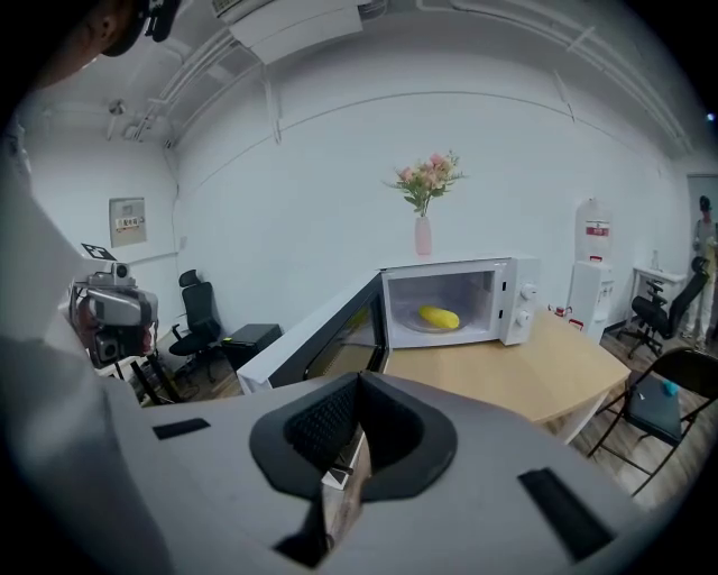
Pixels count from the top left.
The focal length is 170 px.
**Camera-wise, the white microwave at (512, 295) or the microwave door at (303, 336), which is closer?**
The microwave door

**Camera-wise, pixel (264, 255) or pixel (346, 157), which is closer?**
Pixel (346, 157)

**Camera-wise, pixel (385, 343) or pixel (473, 215), which is closer?**
Pixel (385, 343)

**Camera-wise, pixel (368, 149) or pixel (288, 318), which is closer?**
Pixel (368, 149)

